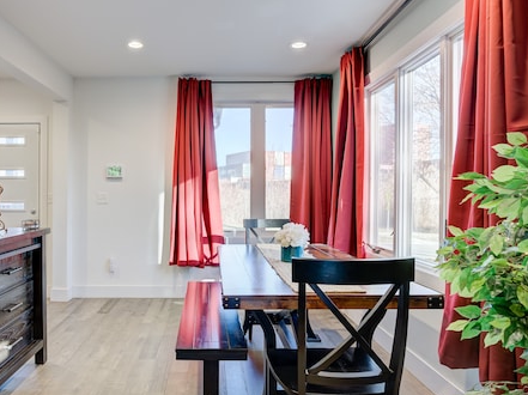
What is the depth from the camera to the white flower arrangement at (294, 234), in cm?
245.7
